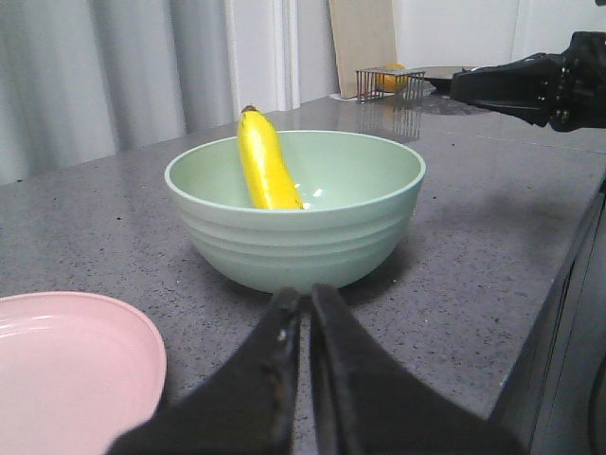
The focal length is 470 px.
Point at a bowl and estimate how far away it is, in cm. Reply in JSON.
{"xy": [298, 223], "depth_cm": 27.8}
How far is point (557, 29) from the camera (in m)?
1.091
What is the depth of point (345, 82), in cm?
108.5
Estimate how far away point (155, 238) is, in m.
0.452
